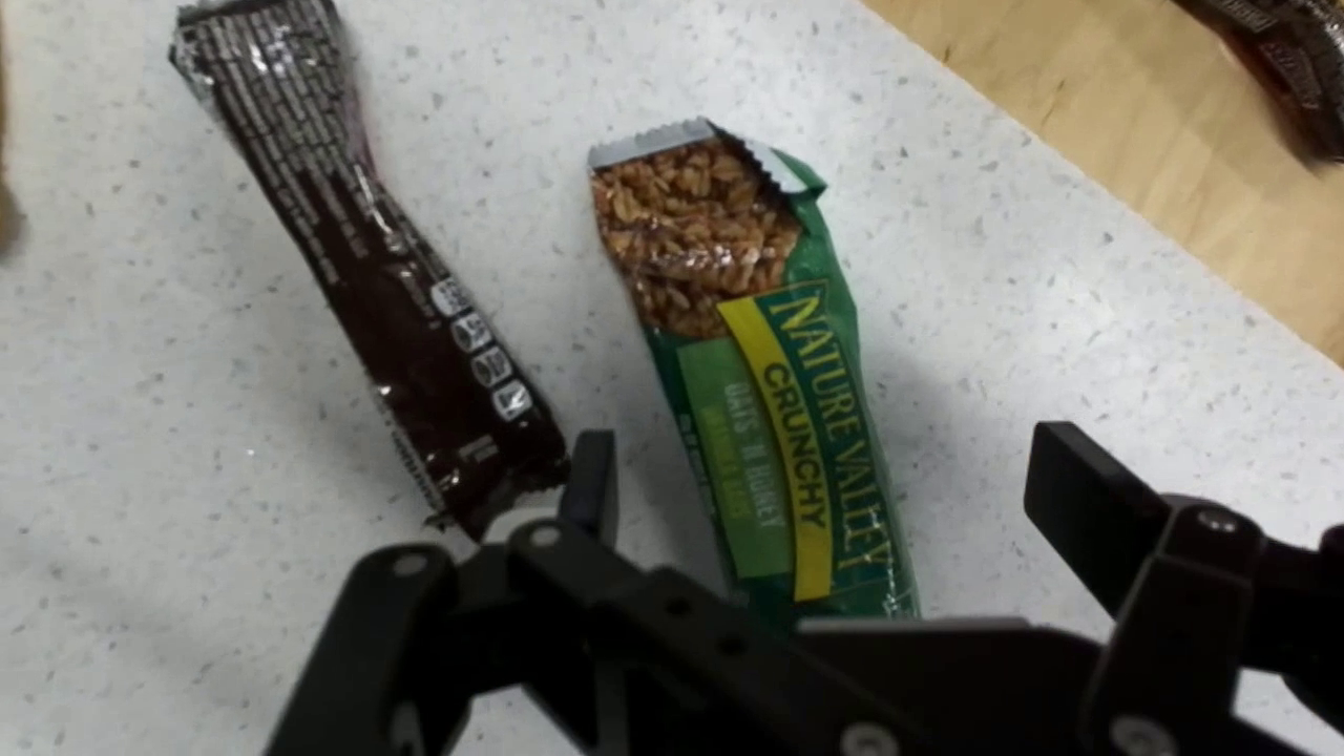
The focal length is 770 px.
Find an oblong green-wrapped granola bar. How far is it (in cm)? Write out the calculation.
Pixel: (711, 227)
Edges: (670, 400), (857, 354)
Size in pixels = √((857 - 670)² + (400 - 354)²) = 193 px
Real size ≈ 4.1 cm
Distance from the camera = focal length · real size / size in pixels = 770 · 4.1 / 193 = 16.4 cm
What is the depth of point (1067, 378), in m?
0.180
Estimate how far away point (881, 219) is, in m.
0.177
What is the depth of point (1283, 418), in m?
0.179
